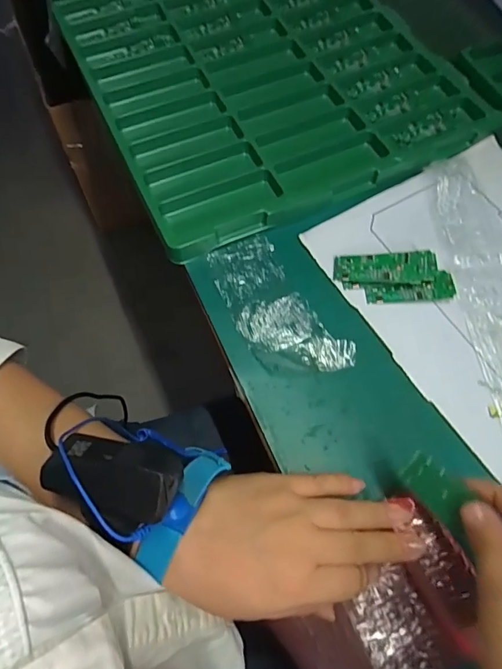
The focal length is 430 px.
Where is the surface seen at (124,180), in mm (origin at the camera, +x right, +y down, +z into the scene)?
(-344, -417, 1156)

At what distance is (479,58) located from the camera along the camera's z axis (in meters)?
0.483

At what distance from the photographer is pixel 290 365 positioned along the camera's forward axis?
1.115ft

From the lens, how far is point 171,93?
0.461 metres

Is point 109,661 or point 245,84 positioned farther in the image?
point 245,84

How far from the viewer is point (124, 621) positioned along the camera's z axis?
227mm

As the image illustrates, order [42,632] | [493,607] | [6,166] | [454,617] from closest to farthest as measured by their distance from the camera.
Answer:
1. [42,632]
2. [493,607]
3. [454,617]
4. [6,166]

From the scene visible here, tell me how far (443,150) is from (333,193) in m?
0.128

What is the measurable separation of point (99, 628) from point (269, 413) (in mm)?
186

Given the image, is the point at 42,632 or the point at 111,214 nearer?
the point at 42,632

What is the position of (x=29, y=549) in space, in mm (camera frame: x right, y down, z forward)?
(-83, 81, 160)

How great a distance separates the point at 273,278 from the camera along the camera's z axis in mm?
374

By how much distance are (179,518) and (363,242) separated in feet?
0.909

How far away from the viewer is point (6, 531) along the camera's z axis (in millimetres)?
158

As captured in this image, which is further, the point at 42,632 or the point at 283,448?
the point at 283,448

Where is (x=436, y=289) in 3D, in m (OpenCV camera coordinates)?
(0.156, -0.038, 0.359)

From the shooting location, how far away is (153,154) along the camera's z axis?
43.0 centimetres

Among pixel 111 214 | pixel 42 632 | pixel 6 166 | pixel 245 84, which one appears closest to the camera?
pixel 42 632

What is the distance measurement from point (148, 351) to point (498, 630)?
4.576ft

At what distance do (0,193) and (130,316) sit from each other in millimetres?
998

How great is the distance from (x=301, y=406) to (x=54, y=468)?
0.581ft

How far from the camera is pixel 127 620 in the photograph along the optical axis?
0.753 feet

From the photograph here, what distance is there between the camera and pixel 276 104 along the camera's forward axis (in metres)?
0.455
